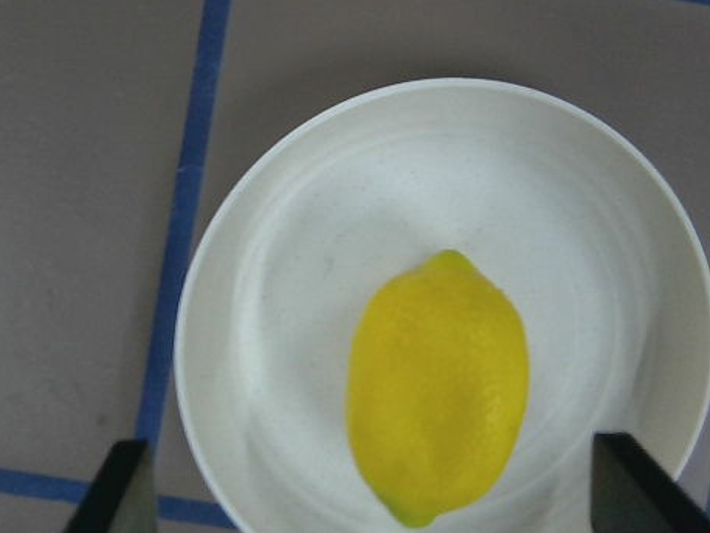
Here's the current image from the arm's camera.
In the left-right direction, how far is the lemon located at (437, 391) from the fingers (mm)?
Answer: Right 27 mm.
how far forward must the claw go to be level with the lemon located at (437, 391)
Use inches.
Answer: Roughly 2.6 in.
